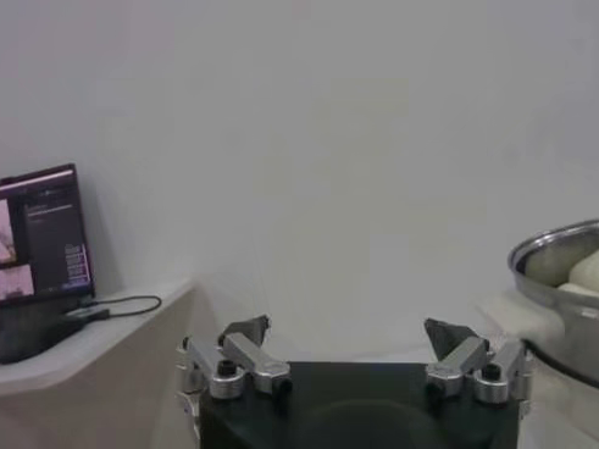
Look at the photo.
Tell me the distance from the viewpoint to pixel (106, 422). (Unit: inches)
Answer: 33.7 inches
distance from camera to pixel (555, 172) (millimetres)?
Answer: 626 millimetres
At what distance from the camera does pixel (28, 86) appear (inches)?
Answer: 30.8 inches
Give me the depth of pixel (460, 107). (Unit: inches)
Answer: 25.3 inches
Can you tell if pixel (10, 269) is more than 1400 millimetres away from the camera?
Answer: nope
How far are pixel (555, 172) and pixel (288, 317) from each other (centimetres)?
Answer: 52.5 centimetres
